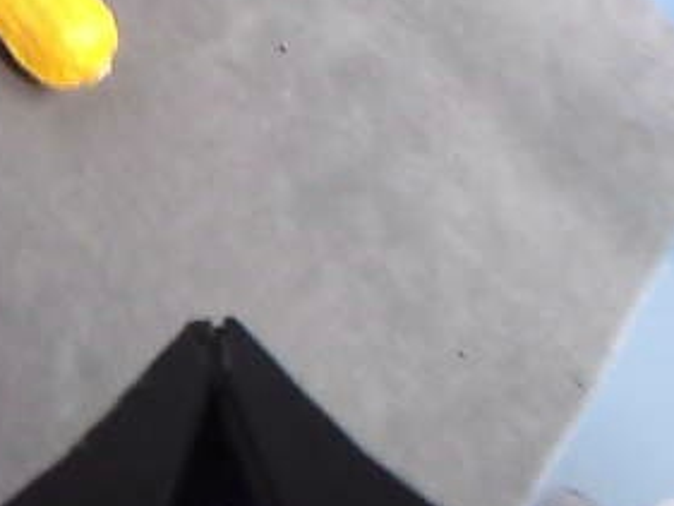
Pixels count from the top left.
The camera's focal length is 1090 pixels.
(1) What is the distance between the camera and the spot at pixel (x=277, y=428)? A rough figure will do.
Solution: 0.10 meters
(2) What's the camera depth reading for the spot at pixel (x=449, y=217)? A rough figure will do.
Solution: 0.62 meters
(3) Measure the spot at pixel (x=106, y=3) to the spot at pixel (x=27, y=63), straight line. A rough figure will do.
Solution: 0.09 meters
